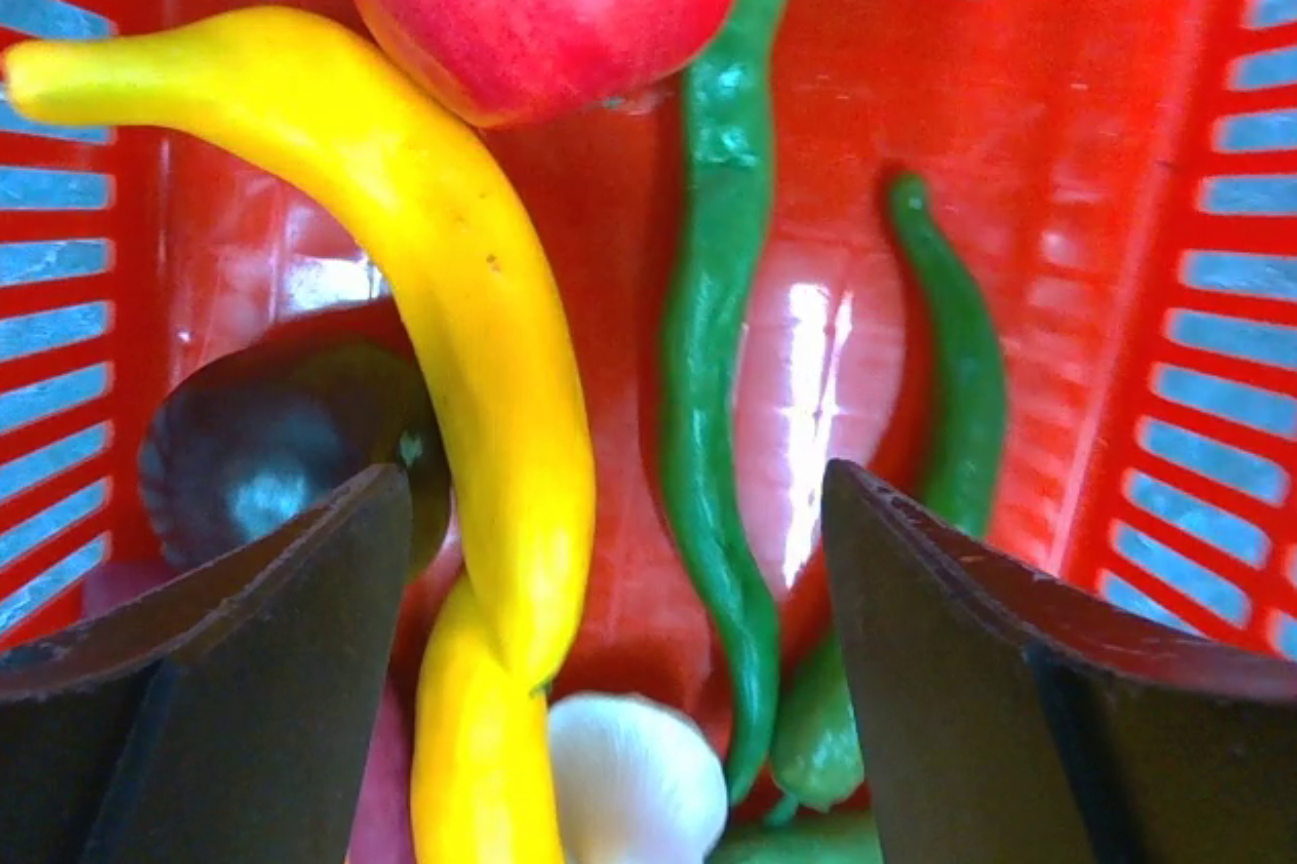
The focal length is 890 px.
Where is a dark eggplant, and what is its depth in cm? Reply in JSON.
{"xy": [263, 452], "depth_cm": 17.1}
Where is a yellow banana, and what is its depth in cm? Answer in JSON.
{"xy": [446, 269], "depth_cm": 17.9}
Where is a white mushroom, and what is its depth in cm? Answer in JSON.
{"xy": [633, 782], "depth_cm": 22.1}
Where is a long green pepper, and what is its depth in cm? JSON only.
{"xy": [723, 351], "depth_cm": 21.5}
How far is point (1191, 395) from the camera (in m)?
0.212
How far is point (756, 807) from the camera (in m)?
0.244
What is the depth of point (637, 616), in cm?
24.1
